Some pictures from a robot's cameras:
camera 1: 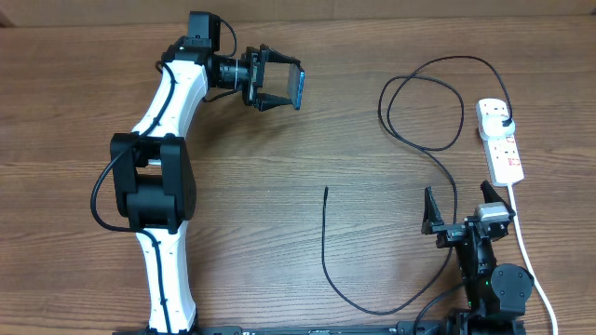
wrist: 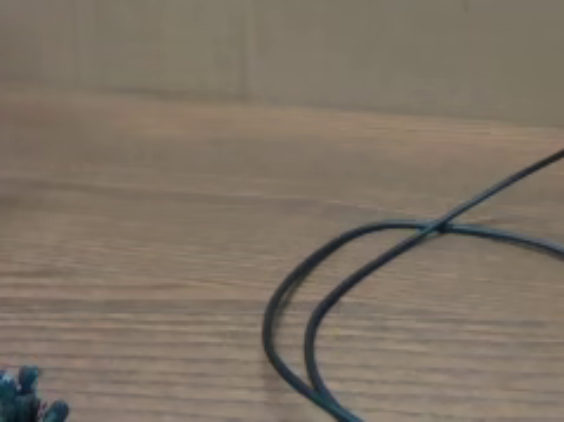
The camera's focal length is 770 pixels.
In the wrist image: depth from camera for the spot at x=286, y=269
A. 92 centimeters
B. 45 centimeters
B. 45 centimeters
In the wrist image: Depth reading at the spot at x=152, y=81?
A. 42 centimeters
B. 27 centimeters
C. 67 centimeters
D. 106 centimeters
C. 67 centimeters
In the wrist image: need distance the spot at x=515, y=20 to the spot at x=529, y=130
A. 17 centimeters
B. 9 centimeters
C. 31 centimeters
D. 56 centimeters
B. 9 centimeters
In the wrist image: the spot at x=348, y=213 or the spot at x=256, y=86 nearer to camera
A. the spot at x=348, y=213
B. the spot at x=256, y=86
A. the spot at x=348, y=213
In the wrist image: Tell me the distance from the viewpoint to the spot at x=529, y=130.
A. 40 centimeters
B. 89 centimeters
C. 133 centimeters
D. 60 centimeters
D. 60 centimeters
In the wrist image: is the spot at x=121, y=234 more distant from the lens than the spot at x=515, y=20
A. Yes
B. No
B. No
